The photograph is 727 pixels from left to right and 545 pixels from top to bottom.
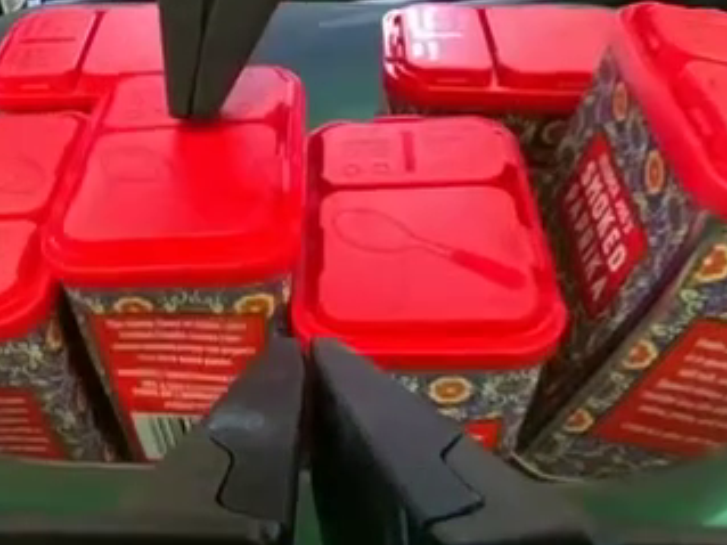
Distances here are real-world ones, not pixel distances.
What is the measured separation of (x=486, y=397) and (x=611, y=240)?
0.126ft

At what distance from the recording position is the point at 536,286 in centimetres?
12.8

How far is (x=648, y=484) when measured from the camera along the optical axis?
0.150m

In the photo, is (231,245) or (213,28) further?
(213,28)

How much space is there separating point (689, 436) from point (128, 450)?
0.110 m

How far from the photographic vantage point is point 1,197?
0.133m

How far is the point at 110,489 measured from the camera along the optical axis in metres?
0.144

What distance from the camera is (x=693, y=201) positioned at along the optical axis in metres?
0.123

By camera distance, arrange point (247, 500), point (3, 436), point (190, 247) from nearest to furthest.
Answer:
1. point (247, 500)
2. point (190, 247)
3. point (3, 436)

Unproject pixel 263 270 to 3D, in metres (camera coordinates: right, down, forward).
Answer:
(-0.017, 0.000, 0.119)

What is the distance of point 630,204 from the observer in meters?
0.139

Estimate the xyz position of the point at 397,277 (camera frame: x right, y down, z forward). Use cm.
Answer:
(0.5, 0.1, 12.7)

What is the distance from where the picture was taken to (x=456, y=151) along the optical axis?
0.149 meters

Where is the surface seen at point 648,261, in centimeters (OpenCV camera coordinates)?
(4.6, -0.2, 13.3)

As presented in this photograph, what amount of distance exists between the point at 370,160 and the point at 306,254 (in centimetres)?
2.7

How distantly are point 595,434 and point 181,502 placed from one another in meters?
0.111

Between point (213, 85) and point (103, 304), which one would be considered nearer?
point (103, 304)

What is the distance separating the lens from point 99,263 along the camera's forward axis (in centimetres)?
11.7

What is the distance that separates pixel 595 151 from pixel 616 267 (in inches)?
0.99

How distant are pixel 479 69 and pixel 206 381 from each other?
8.9 cm

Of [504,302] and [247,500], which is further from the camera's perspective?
[504,302]

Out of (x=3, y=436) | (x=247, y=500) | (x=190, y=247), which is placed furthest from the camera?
(x=3, y=436)

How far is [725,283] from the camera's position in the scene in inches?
4.92
